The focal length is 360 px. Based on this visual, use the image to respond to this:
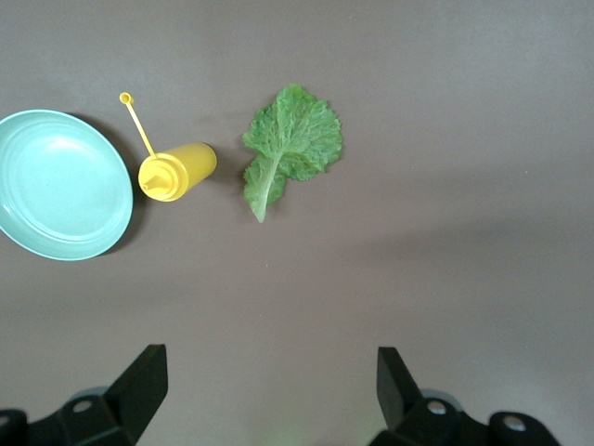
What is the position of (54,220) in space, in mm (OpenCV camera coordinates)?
(-340, -5, 494)

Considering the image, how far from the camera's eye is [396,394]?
0.118 metres

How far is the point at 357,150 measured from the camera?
474mm

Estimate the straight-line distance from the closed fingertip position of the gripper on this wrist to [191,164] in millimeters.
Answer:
262

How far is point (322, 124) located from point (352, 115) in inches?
1.62

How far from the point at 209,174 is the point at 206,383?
0.347m

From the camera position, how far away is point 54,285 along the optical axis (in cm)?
53.1

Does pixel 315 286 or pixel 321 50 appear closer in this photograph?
pixel 321 50

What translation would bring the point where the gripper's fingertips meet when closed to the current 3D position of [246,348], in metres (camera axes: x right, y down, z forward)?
(-0.073, 0.135, 0.399)

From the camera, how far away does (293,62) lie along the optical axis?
443mm

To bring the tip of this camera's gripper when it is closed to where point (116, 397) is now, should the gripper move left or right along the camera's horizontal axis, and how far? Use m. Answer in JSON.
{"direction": "left", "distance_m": 0.047}

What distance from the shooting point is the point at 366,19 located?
1.405ft

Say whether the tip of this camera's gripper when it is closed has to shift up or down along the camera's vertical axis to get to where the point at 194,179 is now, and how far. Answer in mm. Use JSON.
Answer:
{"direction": "up", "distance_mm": 107}

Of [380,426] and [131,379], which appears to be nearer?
[131,379]

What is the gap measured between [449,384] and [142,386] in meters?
0.584

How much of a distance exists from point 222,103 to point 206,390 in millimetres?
450

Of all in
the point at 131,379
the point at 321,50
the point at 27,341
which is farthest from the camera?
the point at 27,341

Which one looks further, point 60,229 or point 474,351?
point 474,351

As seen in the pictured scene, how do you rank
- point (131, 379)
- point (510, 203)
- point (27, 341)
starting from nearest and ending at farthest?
point (131, 379) → point (510, 203) → point (27, 341)

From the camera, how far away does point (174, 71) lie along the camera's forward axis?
445mm

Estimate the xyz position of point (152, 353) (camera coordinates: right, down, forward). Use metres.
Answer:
(-0.057, 0.050, 0.138)

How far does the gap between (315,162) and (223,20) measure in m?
0.202

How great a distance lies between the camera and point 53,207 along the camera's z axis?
490 millimetres

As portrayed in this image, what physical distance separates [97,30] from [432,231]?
50.3 cm

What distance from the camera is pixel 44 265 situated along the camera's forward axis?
20.51 inches

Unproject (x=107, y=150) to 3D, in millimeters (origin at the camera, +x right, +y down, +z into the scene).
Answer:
(-247, -96, 458)

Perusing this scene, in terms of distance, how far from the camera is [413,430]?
0.094 metres
